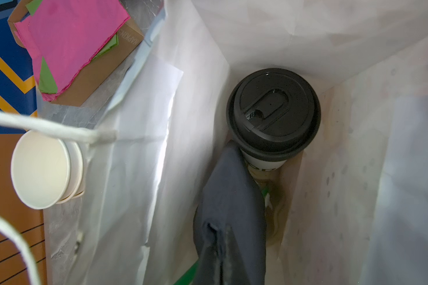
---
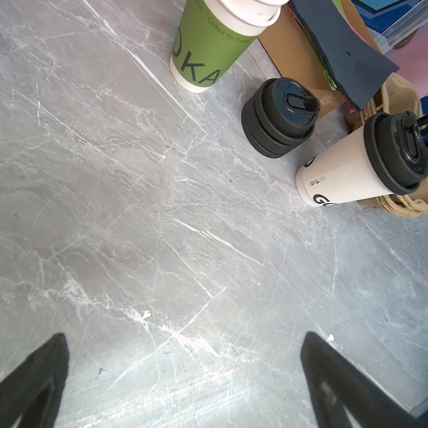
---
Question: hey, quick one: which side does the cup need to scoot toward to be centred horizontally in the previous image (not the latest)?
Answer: right

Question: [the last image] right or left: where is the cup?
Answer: right

